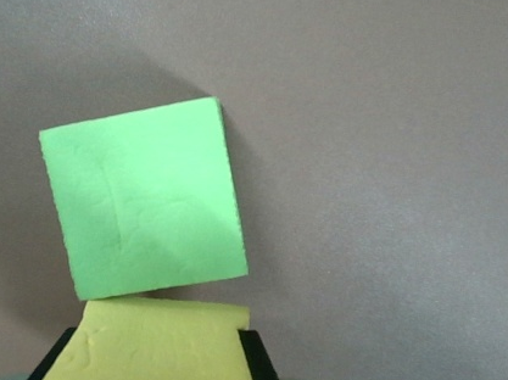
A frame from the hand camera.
Ranking the yellow block at pixel (151, 373) and the green block at pixel (143, 196) by depth, the farther comes out as the green block.
Measured across, the green block at pixel (143, 196) comes to 0.059 m.
The distance separating the green block at pixel (143, 196) and the yellow block at pixel (151, 373) is roughly 0.056 m.
